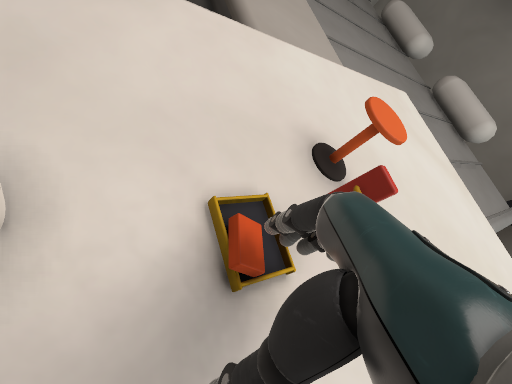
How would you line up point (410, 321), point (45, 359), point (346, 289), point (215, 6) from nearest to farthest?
point (410, 321) → point (346, 289) → point (45, 359) → point (215, 6)

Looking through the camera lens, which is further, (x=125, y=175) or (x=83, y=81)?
(x=83, y=81)

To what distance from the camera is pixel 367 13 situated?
5.843ft

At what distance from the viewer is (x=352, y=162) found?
1.587 feet

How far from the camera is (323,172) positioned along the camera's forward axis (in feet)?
1.352

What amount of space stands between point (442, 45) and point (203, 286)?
291.1 cm

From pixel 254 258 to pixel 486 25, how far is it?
9.298 feet

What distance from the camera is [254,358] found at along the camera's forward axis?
0.118 metres

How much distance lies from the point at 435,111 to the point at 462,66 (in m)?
1.016

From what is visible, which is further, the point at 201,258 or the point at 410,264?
the point at 201,258

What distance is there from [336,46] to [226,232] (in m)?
1.141

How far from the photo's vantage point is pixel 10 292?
0.167 meters

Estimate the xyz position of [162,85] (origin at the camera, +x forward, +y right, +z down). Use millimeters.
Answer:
(317, -110, -125)

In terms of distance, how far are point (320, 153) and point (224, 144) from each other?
0.546 feet

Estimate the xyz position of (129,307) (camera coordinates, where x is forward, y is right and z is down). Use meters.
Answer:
(0.197, -0.093, 0.085)

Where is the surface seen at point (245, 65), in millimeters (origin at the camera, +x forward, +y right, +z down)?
(437, -17, -205)

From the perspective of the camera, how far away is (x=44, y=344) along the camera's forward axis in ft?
0.540

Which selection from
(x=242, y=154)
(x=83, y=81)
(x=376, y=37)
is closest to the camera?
(x=83, y=81)

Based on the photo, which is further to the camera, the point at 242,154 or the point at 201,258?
the point at 242,154

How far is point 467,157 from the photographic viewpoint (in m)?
1.479

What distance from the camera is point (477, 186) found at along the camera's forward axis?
1.319 meters

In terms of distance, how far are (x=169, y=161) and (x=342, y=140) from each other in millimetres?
344

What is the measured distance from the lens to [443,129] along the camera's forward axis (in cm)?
147.3
